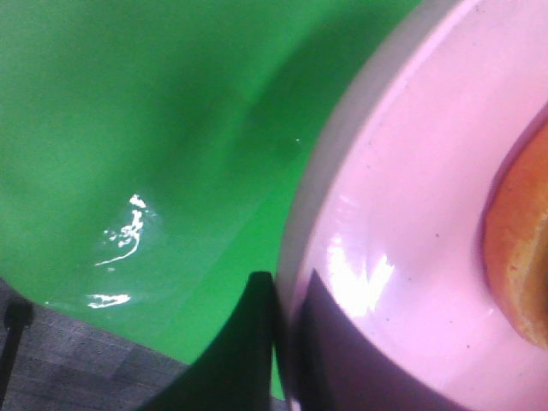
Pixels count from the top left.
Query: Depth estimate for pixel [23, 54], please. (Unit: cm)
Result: Somewhere near 15.2 centimetres.
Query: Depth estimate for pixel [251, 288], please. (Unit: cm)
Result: Somewhere near 10.4 centimetres.
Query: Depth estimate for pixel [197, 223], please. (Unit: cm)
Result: Somewhere near 20.8 centimetres.
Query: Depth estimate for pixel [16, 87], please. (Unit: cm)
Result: Somewhere near 15.5 centimetres.
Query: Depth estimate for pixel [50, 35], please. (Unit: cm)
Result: Somewhere near 15.4 centimetres.
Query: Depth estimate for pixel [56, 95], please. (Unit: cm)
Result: Somewhere near 16.2 centimetres.
